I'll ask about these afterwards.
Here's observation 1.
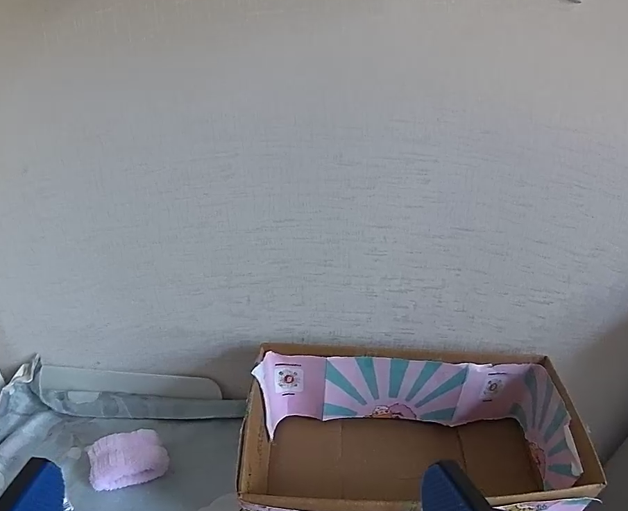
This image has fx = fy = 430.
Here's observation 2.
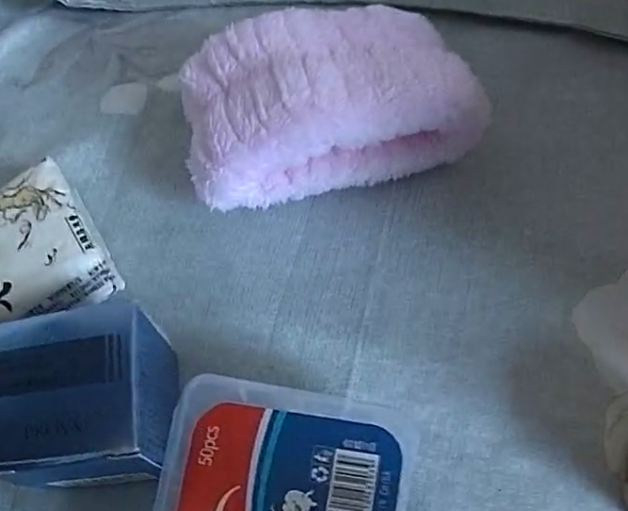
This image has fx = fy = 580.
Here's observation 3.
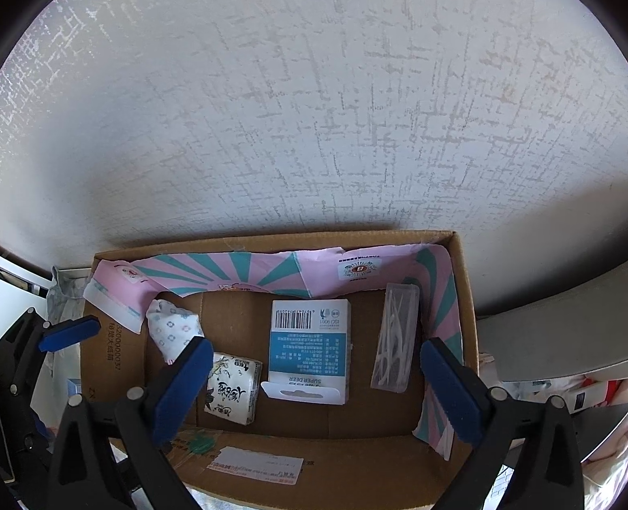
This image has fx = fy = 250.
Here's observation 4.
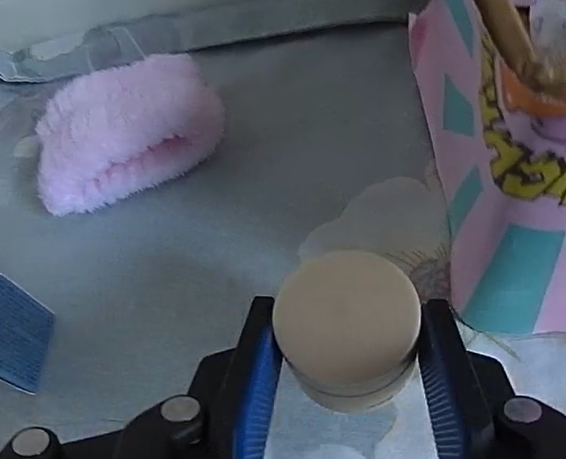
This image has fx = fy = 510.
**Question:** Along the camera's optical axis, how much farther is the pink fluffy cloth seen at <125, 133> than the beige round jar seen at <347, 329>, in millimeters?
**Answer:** 83 mm

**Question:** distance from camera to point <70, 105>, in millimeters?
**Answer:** 194 mm

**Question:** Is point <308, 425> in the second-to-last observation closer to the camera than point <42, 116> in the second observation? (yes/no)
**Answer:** yes

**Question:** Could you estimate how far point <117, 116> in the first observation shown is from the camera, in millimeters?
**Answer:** 337 mm

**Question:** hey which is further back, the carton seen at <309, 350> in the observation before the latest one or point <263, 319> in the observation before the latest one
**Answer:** point <263, 319> in the observation before the latest one

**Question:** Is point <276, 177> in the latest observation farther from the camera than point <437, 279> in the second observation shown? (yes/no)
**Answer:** yes

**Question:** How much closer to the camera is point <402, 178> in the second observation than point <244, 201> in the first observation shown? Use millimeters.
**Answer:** 182 mm

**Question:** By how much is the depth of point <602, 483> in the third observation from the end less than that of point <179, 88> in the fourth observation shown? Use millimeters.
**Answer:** 59 mm

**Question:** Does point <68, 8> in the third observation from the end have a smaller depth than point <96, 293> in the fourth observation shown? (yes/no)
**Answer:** no

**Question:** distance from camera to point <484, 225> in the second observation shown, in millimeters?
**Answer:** 167 mm

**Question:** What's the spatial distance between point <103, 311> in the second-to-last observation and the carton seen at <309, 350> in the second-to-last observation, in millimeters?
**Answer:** 201 mm

